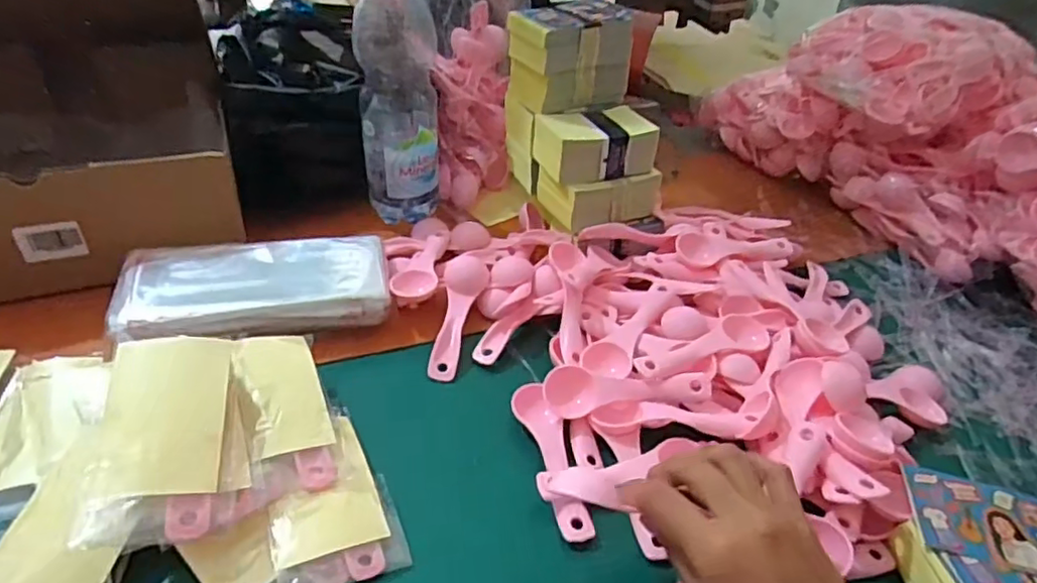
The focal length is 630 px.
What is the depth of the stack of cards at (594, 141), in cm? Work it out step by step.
Edge pixels: (531, 152), (658, 138)
True size across the line of sight ≈ 11.5 cm
Apparent size = √((658 − 531)² + (152 − 138)²) = 128 px
Depth = focal length × true size / apparent size = 630 × 11.5 / 128 = 56.6 cm
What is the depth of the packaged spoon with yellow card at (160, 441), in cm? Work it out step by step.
Edge pixels: (172, 337), (122, 547)
True size across the line of sight ≈ 11.6 cm
Apparent size = √((172 − 122)² + (547 − 337)²) = 216 px
Depth = focal length × true size / apparent size = 630 × 11.6 / 216 = 33.8 cm
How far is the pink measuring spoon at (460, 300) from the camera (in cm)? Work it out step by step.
Edge pixels: (469, 253), (447, 382)
True size across the line of sight ≈ 10.3 cm
Apparent size = √((469 − 447)² + (382 − 253)²) = 131 px
Depth = focal length × true size / apparent size = 630 × 10.3 / 131 = 49.5 cm
